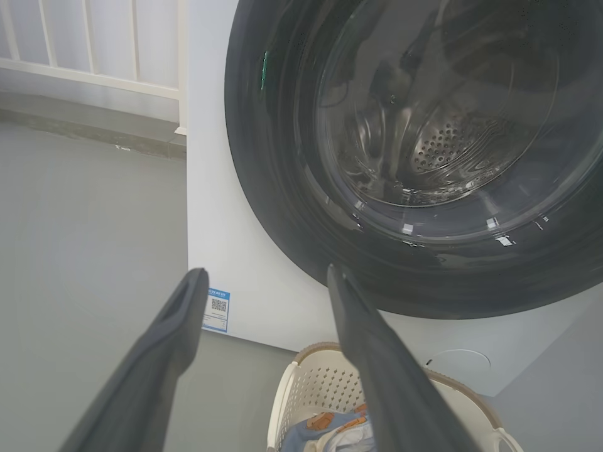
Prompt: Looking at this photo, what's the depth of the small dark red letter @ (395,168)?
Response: I can't answer that: there isn't a small dark red letter in the photo.

Prompt: Is the white railing nearer than 280 centimeters to the camera or not?
Response: yes

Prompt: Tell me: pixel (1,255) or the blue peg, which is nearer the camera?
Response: I can't spot any blue peg.

Prompt: Estimate depth: the door @ (277,188).
Response: The depth at the door @ (277,188) is 35.8 centimeters.

